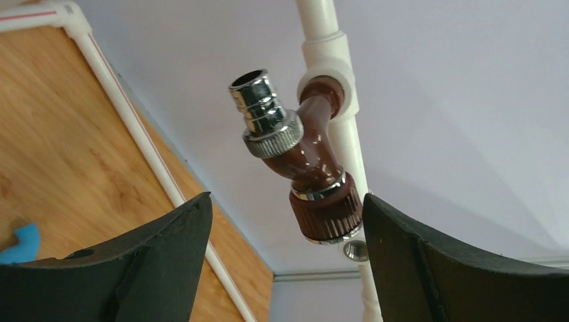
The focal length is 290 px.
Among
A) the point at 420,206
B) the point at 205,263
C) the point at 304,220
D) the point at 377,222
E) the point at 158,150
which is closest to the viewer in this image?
the point at 377,222

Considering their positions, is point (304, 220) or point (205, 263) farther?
point (205, 263)

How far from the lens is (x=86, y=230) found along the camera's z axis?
410 millimetres

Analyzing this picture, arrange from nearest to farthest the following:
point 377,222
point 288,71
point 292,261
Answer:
point 377,222 < point 288,71 < point 292,261

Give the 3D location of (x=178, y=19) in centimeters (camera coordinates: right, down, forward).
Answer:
(-17.4, -22.7, 45.2)

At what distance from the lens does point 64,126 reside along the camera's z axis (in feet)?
1.32

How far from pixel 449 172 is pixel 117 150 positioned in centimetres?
66.7

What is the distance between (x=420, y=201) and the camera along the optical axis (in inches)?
28.62

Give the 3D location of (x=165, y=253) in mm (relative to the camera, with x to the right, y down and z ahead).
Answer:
(-39, 28, 91)

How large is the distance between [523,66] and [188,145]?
0.64m

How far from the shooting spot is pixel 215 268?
0.69 meters

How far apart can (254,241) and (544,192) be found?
77.3 centimetres

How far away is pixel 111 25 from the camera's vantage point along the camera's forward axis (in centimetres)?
46.6

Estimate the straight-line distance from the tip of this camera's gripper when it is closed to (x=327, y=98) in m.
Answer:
0.07

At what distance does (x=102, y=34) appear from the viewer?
476mm

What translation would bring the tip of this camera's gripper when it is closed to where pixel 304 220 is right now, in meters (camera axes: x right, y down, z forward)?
(0.009, 0.013, 0.005)

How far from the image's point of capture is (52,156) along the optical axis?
381 mm

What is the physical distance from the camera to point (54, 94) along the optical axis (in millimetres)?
396

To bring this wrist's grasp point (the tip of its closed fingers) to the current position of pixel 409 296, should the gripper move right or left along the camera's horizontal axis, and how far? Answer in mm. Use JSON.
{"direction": "right", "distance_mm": 39}

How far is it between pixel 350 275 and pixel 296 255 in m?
0.21

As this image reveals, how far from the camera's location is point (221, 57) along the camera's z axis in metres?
0.49

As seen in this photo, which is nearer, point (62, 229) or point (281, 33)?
point (62, 229)

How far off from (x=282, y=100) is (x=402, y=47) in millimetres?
221

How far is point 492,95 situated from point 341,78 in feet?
1.50

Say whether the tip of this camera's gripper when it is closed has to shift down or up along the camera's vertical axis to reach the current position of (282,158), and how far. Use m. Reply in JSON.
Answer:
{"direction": "up", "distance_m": 0.019}

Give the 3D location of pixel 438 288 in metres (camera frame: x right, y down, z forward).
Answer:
(0.038, 0.032, 0.074)

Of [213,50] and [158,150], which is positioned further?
[158,150]
